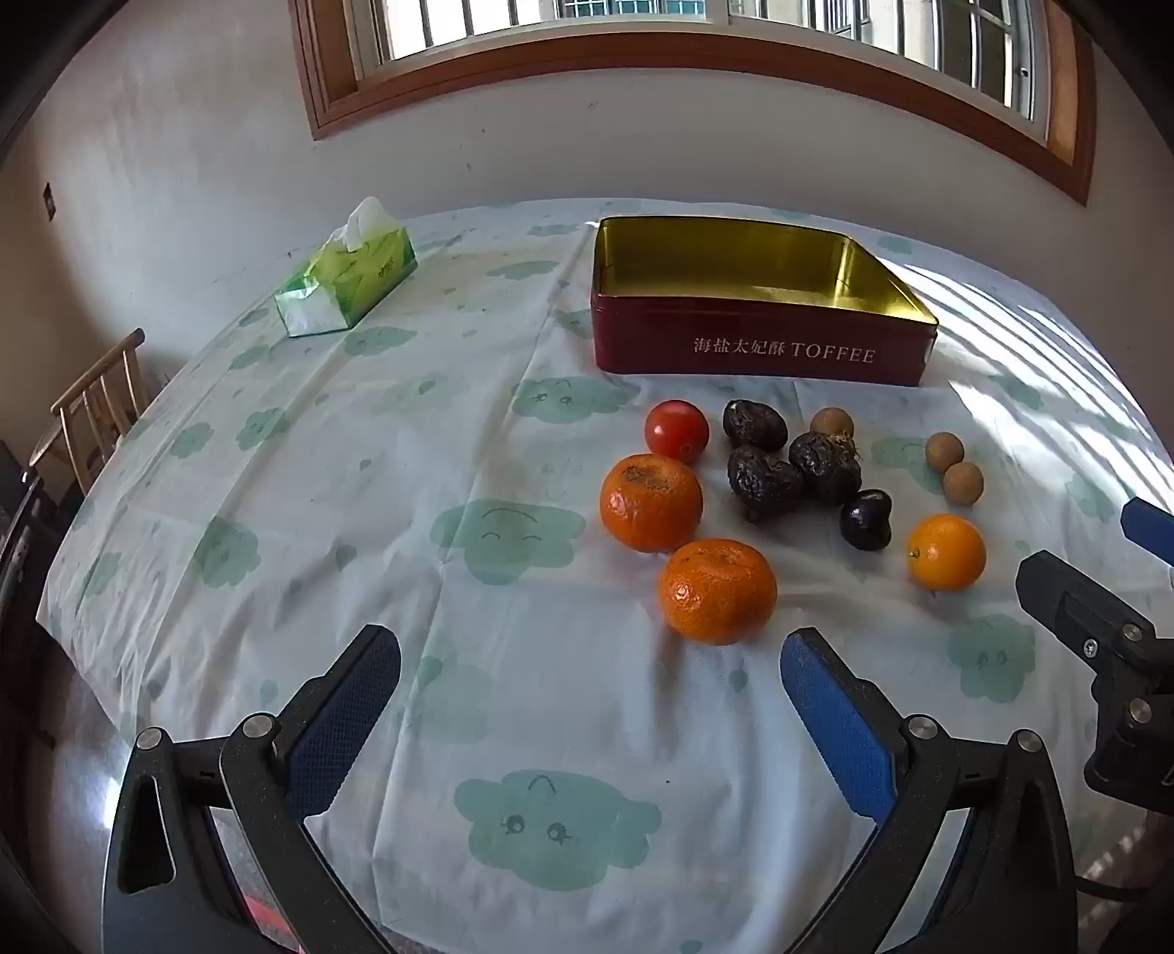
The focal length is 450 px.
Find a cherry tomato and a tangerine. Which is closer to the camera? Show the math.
Cherry tomato: at (674, 428), depth ≈ 20.3 cm
Tangerine: at (650, 498), depth ≈ 16.9 cm
Compare the depths: 16.9 < 20.3
Closer: tangerine
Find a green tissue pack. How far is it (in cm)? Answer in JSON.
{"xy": [368, 256], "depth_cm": 35.9}
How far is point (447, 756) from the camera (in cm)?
13.8
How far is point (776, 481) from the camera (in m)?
0.174
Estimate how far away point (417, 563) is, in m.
0.192
